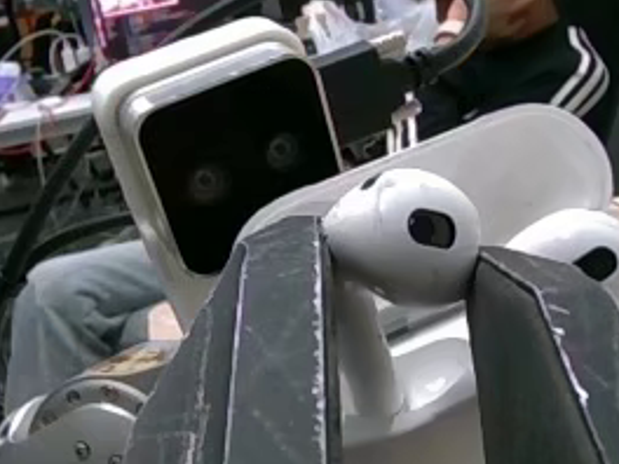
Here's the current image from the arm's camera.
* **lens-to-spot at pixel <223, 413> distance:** 66 millimetres
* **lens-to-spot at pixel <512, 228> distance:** 124 millimetres
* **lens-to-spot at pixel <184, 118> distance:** 185 millimetres
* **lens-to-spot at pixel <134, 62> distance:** 192 millimetres
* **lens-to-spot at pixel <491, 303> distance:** 91 millimetres
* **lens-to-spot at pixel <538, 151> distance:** 126 millimetres
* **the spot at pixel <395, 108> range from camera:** 216 millimetres
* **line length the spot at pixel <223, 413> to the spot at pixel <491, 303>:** 35 millimetres
